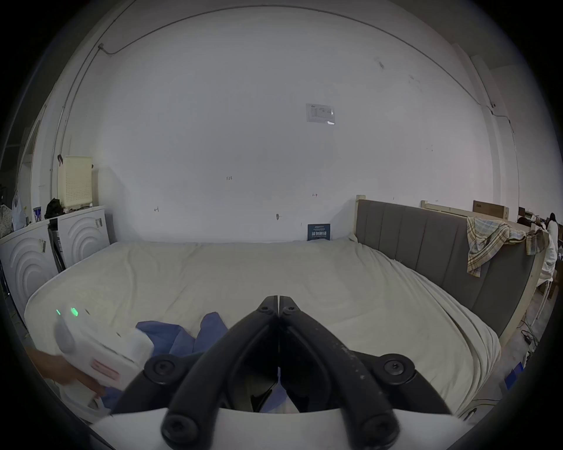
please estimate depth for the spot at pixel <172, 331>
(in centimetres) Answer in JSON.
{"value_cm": 33.2}
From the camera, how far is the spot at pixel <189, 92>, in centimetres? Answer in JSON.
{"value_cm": 91.1}
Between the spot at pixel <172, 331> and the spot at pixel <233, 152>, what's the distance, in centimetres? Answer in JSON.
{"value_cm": 108.8}
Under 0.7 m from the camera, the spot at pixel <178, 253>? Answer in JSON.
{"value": false}
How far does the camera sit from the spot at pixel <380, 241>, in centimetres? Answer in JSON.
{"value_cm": 82.9}
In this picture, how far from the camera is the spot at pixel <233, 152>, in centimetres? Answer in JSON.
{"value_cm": 106.5}
